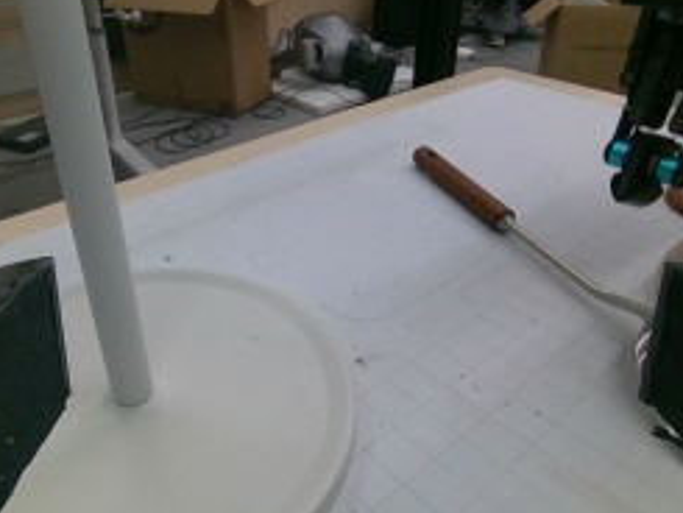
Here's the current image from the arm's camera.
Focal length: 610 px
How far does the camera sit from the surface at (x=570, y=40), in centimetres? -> around 266.3 centimetres
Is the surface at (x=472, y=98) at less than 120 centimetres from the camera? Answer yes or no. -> yes
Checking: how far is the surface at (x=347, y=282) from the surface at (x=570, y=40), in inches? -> around 104.6 inches
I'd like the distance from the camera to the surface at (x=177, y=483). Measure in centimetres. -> around 23.8 centimetres
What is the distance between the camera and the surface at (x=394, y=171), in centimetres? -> around 51.6 centimetres
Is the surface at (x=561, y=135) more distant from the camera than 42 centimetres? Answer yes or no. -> yes
